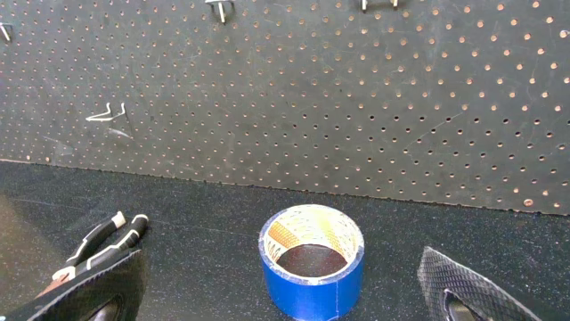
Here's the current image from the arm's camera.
The alignment correction needed for the tape roll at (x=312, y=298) in the gripper frame is 0.8 inches right and 4.8 inches down.
Depth-wise, along the approach, the pegboard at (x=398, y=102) lies in front of the fingers by 9.5 inches.
Along the tool axis, the tape roll sits beyond the tool tip by 2.9 inches.
From the hand's current position, the pegboard is to the right.
